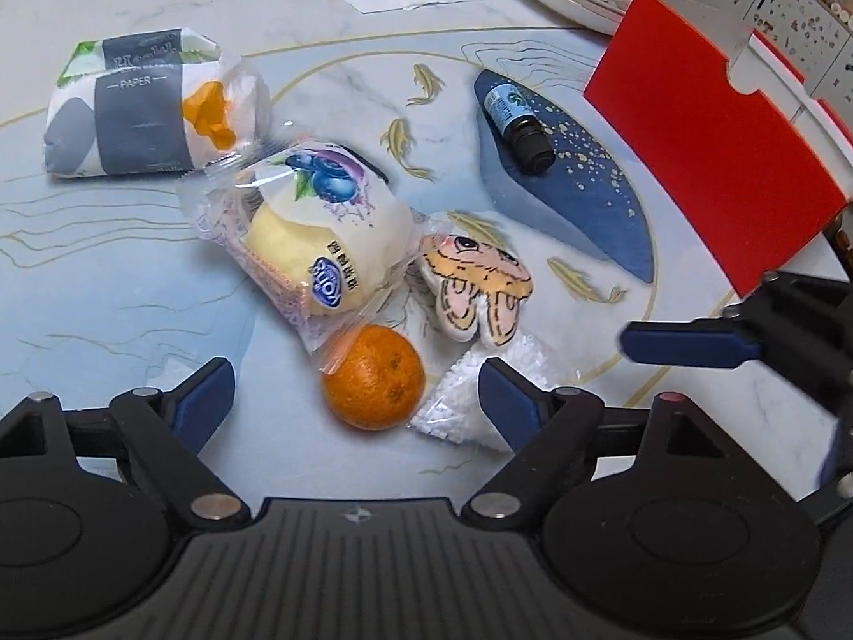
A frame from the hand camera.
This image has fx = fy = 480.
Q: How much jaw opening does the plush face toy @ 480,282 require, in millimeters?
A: 41 millimeters
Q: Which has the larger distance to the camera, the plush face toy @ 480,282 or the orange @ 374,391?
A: the plush face toy
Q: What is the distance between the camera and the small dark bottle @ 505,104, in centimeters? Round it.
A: 27 centimeters
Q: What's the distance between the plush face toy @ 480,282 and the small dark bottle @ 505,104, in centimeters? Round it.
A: 14 centimeters
